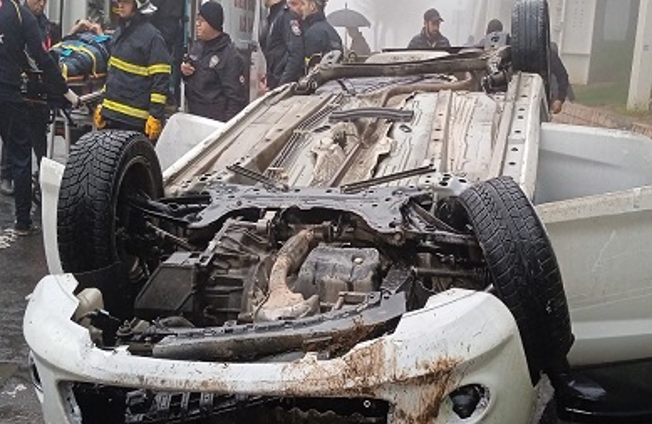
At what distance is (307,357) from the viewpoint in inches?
96.1

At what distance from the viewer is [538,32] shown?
17.6 ft

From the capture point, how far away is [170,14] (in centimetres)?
856

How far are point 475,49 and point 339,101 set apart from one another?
3.86 ft

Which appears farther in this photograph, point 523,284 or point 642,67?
point 642,67

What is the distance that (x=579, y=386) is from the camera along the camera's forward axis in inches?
115

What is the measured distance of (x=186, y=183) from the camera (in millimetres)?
3986

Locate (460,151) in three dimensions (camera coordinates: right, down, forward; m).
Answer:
(0.63, -0.28, 4.21)

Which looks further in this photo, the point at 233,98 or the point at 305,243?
the point at 233,98

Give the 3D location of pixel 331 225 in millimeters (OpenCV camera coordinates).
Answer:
(20, 51, 3387)

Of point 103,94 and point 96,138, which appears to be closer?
point 96,138

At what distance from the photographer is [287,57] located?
313 inches

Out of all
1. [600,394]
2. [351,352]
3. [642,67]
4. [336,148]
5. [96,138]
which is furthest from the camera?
[642,67]

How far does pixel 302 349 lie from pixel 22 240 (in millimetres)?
4414

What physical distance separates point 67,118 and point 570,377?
5195 mm

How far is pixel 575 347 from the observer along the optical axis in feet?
11.0

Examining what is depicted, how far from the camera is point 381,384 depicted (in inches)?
92.6

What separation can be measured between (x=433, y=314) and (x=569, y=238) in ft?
3.29

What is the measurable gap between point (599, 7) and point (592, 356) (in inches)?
814

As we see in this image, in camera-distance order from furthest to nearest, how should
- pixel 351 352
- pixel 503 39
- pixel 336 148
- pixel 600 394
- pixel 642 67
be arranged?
1. pixel 642 67
2. pixel 503 39
3. pixel 336 148
4. pixel 600 394
5. pixel 351 352

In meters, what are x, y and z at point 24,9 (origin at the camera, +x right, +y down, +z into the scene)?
(-2.20, -1.48, 6.62)

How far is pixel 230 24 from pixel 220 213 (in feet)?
19.9

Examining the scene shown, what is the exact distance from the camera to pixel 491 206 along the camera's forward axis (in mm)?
2918
